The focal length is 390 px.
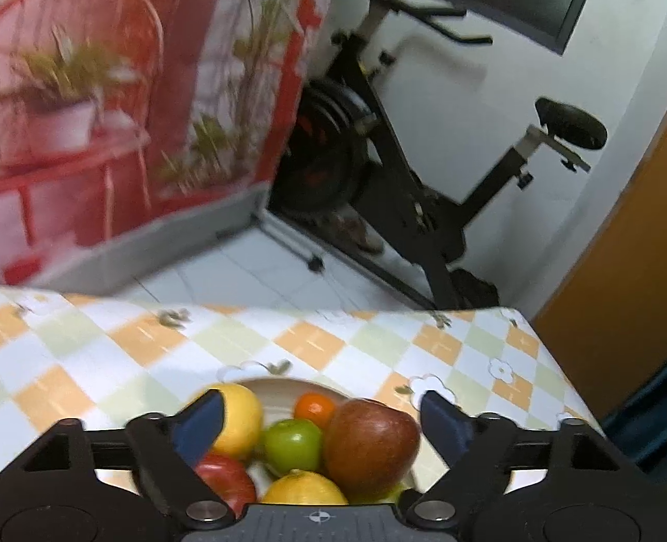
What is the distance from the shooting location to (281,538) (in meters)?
0.049

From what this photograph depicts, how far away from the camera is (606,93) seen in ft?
2.932

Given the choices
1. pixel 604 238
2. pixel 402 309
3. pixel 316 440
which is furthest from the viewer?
pixel 402 309

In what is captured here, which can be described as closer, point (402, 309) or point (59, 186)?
point (59, 186)

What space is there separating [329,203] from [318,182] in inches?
3.16

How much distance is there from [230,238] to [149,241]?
1.281ft

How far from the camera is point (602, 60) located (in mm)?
858

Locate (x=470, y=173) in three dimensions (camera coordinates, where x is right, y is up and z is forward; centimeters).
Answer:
(47.4, 34.2, 125.2)

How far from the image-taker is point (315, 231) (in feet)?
4.475

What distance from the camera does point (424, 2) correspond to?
1104 mm

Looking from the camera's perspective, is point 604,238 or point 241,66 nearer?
point 604,238

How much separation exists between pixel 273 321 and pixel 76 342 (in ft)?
0.622

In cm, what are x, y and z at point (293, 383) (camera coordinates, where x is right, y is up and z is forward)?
(-3.0, -8.6, 28.7)

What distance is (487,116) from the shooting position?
45.30 inches

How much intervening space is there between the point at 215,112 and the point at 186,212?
276mm

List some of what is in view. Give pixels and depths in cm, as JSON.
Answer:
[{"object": "big dark red apple", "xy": [373, 447], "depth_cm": 20.0}, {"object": "pale bowl", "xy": [272, 385], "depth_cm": 28.2}, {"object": "exercise bike", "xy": [406, 188], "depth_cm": 104.3}, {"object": "small orange", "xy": [316, 409], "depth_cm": 26.1}, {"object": "green apple", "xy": [292, 442], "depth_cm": 22.5}, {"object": "yellow citrus", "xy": [238, 416], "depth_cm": 21.9}]

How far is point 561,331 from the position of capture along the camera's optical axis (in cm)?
73.1

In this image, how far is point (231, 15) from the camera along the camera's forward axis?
0.701 meters
